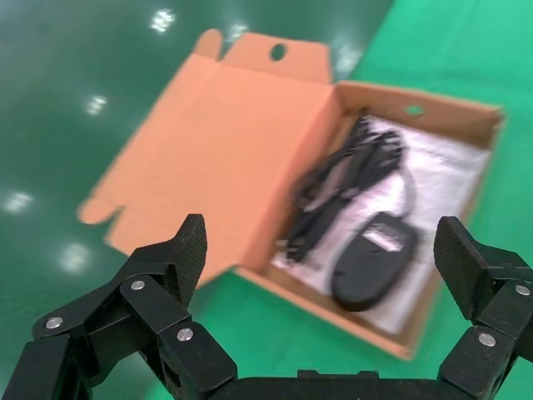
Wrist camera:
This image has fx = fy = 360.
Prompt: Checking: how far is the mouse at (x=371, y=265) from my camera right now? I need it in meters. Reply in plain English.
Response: The mouse at (x=371, y=265) lies at roughly 0.35m from the camera.

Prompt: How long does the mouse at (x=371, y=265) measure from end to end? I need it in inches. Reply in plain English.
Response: The overall length of the mouse at (x=371, y=265) works out to 4in.

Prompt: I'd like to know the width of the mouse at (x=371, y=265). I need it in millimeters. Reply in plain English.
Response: The physical width of the mouse at (x=371, y=265) comes out to 57mm.

